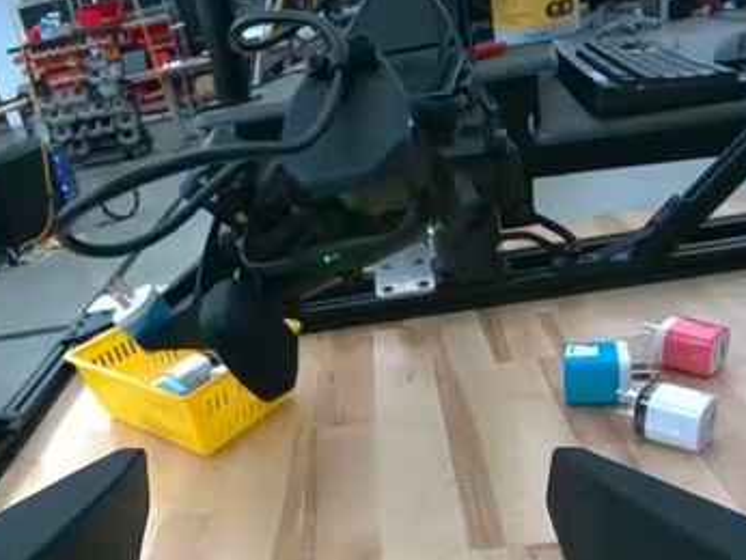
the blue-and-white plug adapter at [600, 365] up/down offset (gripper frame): down: 9.4cm
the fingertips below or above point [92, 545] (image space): above
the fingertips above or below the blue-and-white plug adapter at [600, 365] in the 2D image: below
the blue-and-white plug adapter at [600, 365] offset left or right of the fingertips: right: 17.4cm
